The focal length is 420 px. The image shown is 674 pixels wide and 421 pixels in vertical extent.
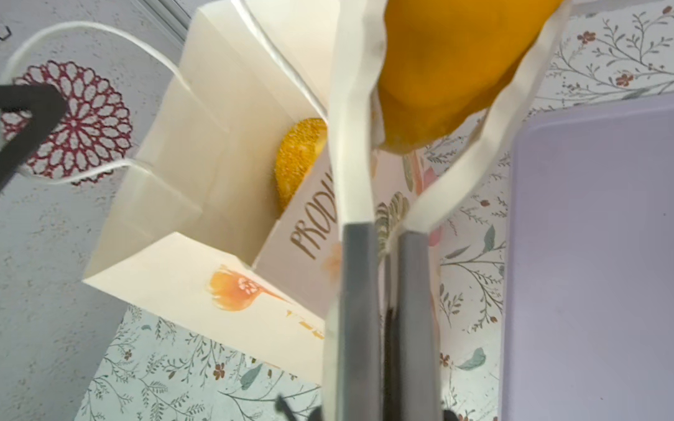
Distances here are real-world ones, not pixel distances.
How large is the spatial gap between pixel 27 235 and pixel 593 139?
0.730 m

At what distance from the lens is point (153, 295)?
9.49 inches

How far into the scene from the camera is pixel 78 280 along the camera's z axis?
27.13 inches

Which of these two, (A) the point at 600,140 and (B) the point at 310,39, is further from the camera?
(A) the point at 600,140

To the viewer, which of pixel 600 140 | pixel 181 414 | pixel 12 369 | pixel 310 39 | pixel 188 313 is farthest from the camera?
pixel 12 369

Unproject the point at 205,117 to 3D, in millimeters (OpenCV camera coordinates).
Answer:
(-92, -63, 312)

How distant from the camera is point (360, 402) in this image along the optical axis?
7.0 centimetres

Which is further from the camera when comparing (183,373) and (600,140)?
(183,373)

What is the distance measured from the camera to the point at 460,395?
1.164 feet

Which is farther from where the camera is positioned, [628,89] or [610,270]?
[628,89]

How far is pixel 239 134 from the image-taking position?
340 millimetres

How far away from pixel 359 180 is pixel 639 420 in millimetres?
318

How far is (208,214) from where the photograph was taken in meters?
0.302

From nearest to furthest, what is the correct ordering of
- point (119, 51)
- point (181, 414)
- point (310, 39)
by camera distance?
1. point (310, 39)
2. point (181, 414)
3. point (119, 51)

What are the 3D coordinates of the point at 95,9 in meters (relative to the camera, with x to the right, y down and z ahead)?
(-0.371, -0.295, 0.692)

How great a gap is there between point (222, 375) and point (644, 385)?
42.7 centimetres

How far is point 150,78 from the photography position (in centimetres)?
76.5

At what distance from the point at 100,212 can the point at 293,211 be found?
2.078 ft

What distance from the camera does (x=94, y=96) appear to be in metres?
0.696

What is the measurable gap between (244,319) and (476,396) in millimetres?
209

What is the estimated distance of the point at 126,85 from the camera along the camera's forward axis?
735mm

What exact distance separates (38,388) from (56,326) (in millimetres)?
80

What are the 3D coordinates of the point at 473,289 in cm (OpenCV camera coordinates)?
(13.2, 7.0, 38.9)
